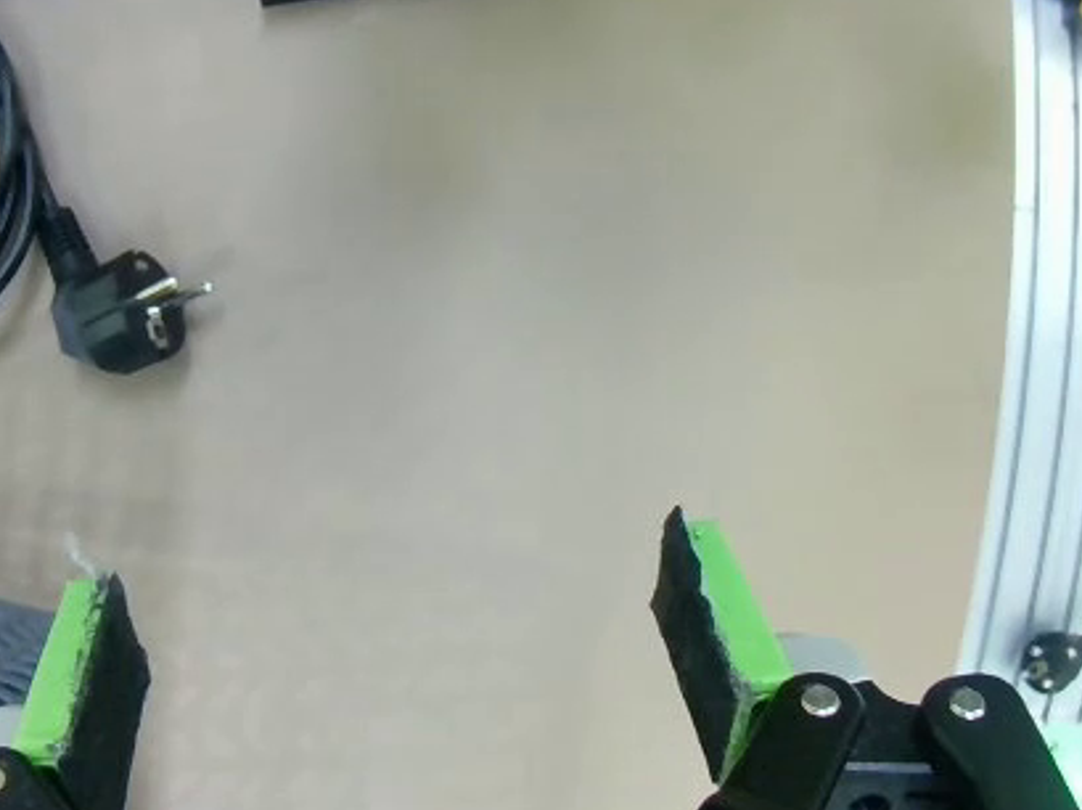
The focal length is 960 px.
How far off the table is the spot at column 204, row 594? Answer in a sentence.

Measured up from the table, the spot at column 204, row 594 is at 0.000 m.

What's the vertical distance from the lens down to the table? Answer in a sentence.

The lens's height over the table is 0.322 m.

